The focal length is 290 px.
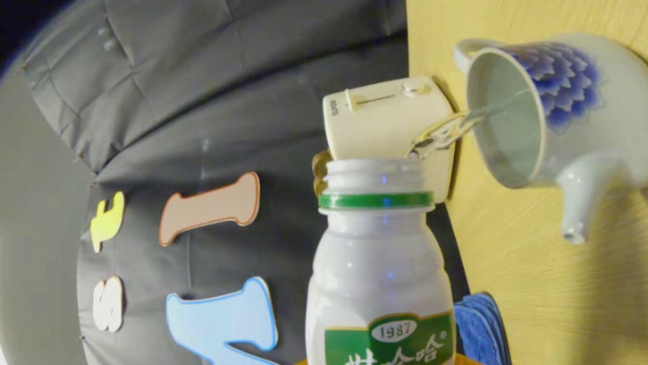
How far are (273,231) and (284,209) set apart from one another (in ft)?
0.188

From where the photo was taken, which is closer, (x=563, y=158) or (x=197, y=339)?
(x=563, y=158)

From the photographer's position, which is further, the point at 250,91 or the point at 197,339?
the point at 250,91

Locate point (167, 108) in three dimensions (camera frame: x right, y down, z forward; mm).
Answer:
(-561, -320, 880)

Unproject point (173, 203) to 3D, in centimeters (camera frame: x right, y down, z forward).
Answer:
(-43.5, 4.6, 74.2)

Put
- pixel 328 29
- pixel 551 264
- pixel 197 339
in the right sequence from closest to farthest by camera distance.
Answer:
pixel 551 264
pixel 197 339
pixel 328 29

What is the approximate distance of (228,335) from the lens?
0.500 m

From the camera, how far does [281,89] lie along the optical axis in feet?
2.530

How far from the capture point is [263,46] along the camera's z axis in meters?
0.697

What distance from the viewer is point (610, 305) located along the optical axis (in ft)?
0.293

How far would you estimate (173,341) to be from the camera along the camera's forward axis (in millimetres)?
529

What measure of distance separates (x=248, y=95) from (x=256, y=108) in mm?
64

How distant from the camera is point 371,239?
8.3cm

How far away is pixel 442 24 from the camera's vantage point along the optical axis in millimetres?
284

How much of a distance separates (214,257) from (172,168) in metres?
0.392

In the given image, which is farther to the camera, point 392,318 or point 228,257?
point 228,257

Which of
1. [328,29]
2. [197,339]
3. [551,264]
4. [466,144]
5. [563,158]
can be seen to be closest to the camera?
[563,158]

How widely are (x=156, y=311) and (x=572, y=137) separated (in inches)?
32.96

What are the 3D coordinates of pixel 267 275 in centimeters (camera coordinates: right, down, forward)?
(-12.2, 20.9, 55.2)

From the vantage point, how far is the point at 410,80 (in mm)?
359

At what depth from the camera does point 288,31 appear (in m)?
0.663

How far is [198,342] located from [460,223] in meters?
0.624

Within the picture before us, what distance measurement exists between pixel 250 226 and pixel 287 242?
0.104m
